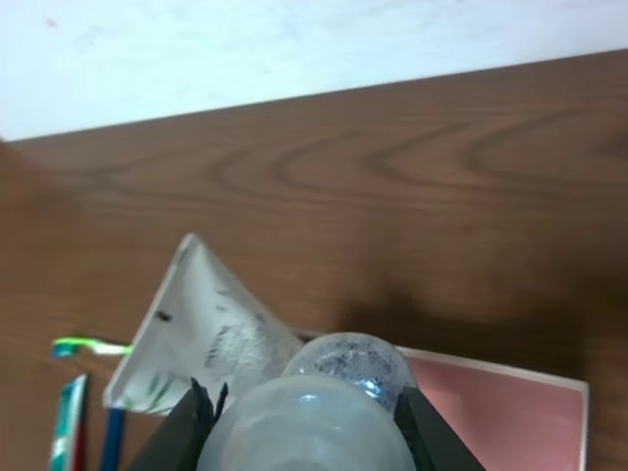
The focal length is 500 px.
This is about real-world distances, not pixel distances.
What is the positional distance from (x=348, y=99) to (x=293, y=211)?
0.143 meters

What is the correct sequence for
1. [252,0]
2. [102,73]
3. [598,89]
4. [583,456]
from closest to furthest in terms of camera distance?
1. [583,456]
2. [598,89]
3. [252,0]
4. [102,73]

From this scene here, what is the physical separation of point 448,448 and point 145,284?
49.6cm

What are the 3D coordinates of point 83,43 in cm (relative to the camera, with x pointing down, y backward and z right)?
(-22.8, -58.8, -27.5)

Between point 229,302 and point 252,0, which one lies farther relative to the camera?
point 252,0

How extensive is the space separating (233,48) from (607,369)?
1.484 feet

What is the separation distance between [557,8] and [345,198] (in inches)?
9.19

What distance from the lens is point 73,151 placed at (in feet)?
2.408

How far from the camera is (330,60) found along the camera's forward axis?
514 mm

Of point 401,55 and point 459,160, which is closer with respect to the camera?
point 459,160

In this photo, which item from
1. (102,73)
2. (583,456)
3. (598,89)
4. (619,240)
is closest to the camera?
(583,456)

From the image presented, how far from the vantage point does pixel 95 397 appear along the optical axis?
47.2 centimetres

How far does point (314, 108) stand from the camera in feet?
1.808

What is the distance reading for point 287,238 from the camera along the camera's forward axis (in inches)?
18.60

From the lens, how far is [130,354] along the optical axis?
192mm

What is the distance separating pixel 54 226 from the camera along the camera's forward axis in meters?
0.655

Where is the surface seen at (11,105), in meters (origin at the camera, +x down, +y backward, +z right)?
(-0.200, -0.758, -0.467)

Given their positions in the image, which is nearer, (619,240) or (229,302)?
(229,302)

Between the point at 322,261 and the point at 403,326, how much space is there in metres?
0.099

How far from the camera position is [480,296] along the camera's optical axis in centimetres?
36.5

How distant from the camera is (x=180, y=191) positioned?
1.892 ft

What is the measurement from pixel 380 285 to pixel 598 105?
0.230m

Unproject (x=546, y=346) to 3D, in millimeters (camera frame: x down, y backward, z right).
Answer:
(74, -328, 155)
